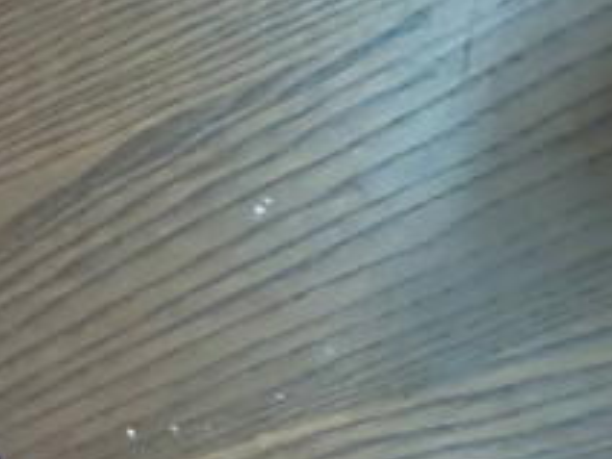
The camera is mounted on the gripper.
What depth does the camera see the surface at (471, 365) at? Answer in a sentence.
From the viewpoint of this photo, the surface at (471, 365) is 33.0 centimeters away.

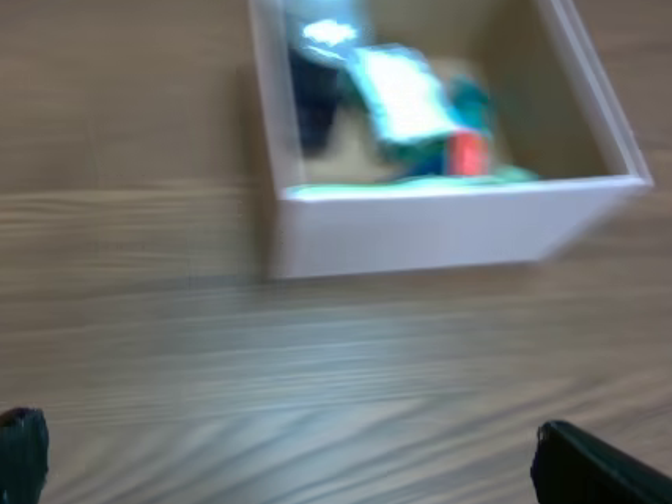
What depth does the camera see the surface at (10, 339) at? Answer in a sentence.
From the viewpoint of this photo, the surface at (10, 339) is 28.3 centimeters away.

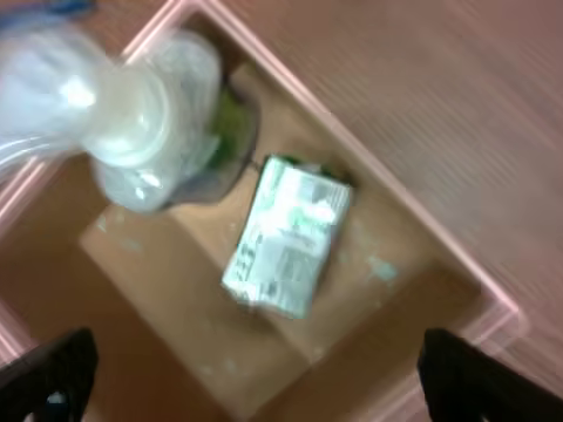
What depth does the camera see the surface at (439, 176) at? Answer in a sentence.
From the viewpoint of this photo, the surface at (439, 176) is 25.6 centimeters away.

